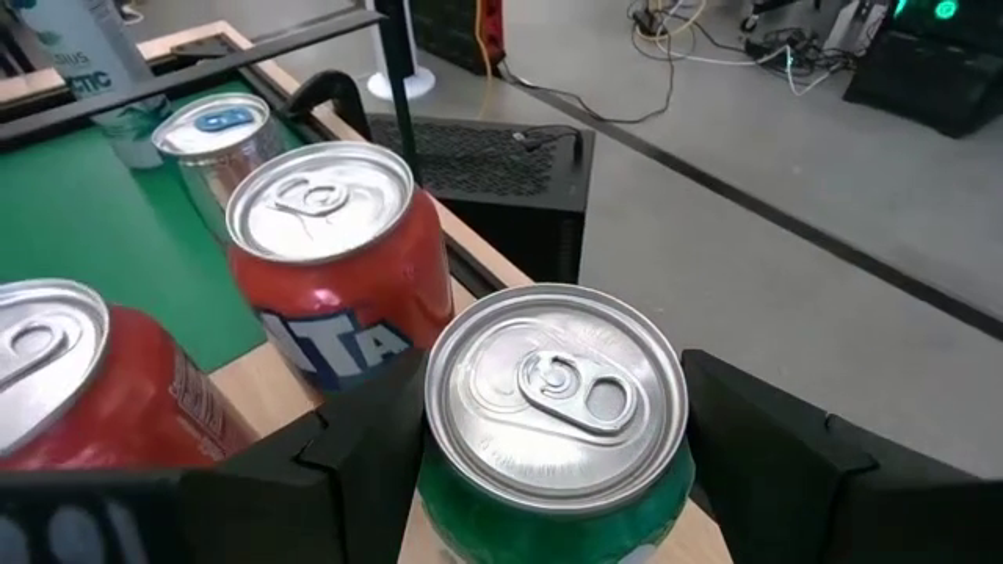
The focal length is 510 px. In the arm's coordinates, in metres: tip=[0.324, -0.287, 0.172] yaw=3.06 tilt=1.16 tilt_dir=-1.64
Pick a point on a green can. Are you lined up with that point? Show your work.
Green can: pixel (552, 411)
Spot straight below the gripper: (556, 371)
Offset right in the picture ≈ -0.002 m
Offset up in the picture ≈ -0.015 m
Picture right, in the arm's axes = (cos(yaw), sin(yaw)) = (cos(3.06), sin(3.06)) = (-0.997, 0.082)
Picture up, in the arm's axes = (-sin(yaw), cos(yaw)) = (-0.082, -0.997)
Move = offset right * picture right + offset up * picture up = -0.002 * (-0.997, 0.082) + (-0.015) * (-0.082, -0.997) = (0.003, 0.015) m
Goal = tip + move = (0.324, -0.287) + (0.003, 0.015) = (0.327, -0.272) m
Length of the move = sqrt(0.003^2 + 0.015^2) = 0.015 m
Lined up (within 0.02 m)? 0.015 < 0.02, so yes
